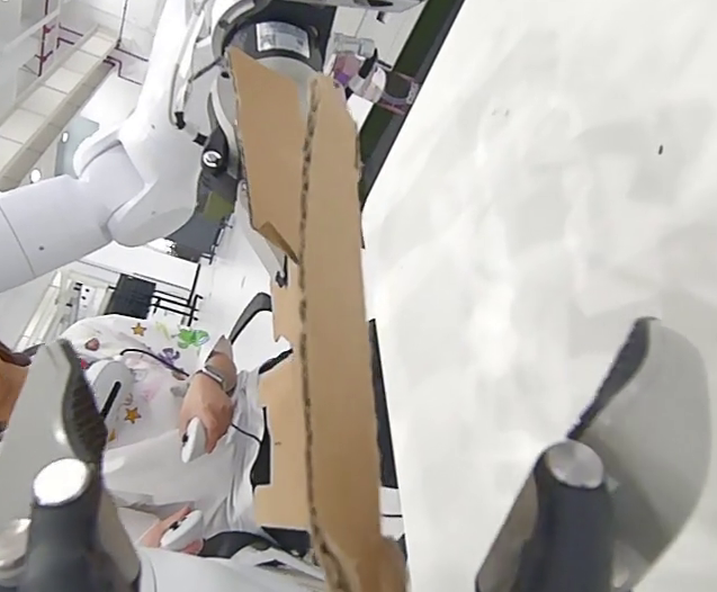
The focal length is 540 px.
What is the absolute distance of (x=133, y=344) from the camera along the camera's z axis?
0.92m

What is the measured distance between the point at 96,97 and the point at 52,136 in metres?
0.67

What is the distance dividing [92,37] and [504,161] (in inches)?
273.80

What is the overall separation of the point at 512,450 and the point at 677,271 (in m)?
0.14

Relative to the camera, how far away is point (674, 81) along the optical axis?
10.89 inches

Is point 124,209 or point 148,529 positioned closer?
point 124,209

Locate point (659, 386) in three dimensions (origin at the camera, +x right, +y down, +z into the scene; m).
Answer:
(0.047, 0.014, 0.082)

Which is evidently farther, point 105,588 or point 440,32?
point 440,32

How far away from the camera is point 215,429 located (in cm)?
87.5

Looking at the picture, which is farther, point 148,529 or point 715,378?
point 148,529

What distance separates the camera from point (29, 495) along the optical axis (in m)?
0.08

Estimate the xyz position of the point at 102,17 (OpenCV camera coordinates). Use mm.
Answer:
(-2845, -3119, 5815)

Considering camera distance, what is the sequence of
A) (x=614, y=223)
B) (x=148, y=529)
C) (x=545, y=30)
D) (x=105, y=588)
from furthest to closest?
(x=148, y=529) > (x=545, y=30) > (x=614, y=223) > (x=105, y=588)

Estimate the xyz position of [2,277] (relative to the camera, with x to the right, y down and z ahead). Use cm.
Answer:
(-34.6, -2.0, 50.0)

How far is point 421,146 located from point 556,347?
1.079ft

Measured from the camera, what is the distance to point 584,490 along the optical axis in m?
0.07

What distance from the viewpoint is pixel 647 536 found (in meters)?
0.07

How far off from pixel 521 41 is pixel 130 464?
2.512ft

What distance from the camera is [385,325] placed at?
54.8cm

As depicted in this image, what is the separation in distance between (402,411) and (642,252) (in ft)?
0.83

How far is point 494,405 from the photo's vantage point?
1.158ft

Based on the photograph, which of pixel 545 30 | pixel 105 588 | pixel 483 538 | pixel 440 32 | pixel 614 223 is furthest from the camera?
pixel 440 32

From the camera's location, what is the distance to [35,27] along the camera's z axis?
217.86 inches
